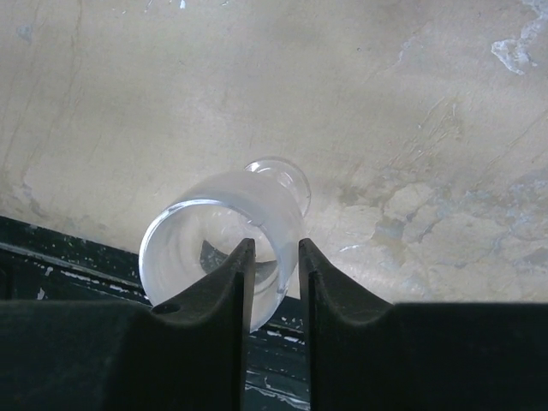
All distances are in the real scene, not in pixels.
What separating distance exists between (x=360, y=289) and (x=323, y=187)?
21.2 cm

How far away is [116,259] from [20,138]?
15.0 cm

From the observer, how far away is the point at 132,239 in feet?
1.082

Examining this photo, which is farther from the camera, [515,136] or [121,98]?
[121,98]

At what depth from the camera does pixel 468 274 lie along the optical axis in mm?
295

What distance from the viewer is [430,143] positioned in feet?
0.916

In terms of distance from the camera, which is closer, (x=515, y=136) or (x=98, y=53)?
(x=515, y=136)

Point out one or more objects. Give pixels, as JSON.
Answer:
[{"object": "glass", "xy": [223, 231]}]

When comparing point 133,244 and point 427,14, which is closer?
point 427,14

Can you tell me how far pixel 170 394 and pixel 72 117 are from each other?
0.342 m

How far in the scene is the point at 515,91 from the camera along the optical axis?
264 millimetres

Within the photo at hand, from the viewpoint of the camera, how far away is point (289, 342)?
326mm

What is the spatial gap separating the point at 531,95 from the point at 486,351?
12.23 inches

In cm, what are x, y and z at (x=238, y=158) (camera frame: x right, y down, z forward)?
(-3.7, -4.6, 30.2)

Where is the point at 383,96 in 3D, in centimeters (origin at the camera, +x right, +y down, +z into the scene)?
(8.6, -9.4, 27.7)

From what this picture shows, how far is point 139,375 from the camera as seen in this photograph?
0.115 feet

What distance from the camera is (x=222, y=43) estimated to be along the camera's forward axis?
285 millimetres

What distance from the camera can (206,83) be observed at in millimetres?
293
